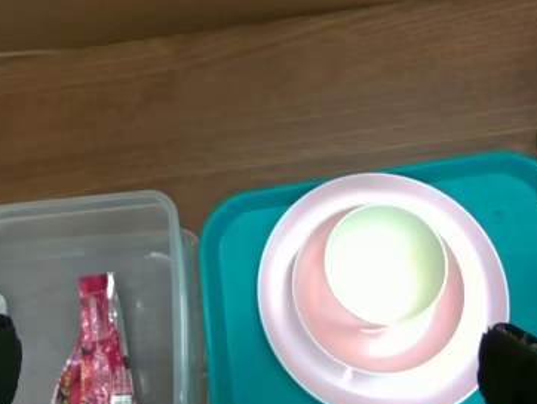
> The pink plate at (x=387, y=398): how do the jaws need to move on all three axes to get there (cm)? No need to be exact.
Move the gripper 10 centimeters right, 22 centimeters down and 17 centimeters forward.
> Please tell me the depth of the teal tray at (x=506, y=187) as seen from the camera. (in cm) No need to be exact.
Approximately 40 centimeters.
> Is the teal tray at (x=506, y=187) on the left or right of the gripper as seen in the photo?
Right, that's it.
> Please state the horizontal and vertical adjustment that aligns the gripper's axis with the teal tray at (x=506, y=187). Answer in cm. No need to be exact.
In the gripper frame, pointing the fingers straight at the teal tray at (x=506, y=187) calls for a shift of 21 centimeters right and 12 centimeters down.
